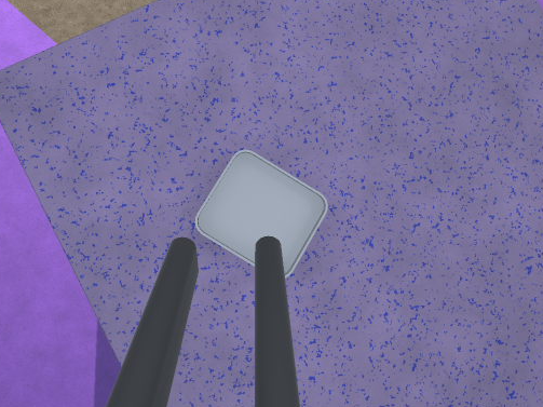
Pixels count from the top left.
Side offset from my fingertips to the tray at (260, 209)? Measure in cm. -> Right: 1.4 centimetres.
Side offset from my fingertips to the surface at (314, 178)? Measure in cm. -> Right: 7.3 centimetres.
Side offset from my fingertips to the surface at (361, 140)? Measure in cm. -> Right: 12.6 centimetres.
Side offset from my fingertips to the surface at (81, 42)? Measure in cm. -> Left: 17.8 centimetres.
